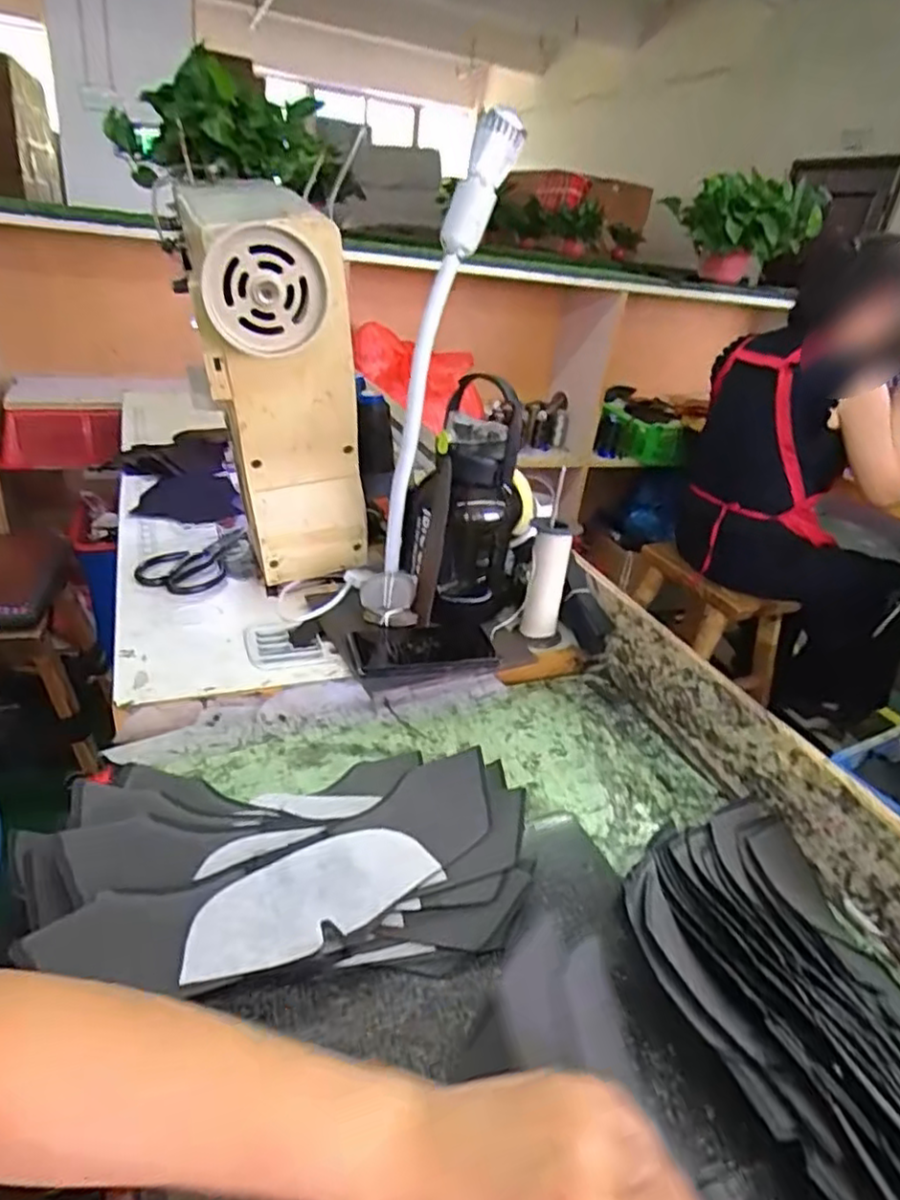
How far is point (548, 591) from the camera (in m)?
0.763
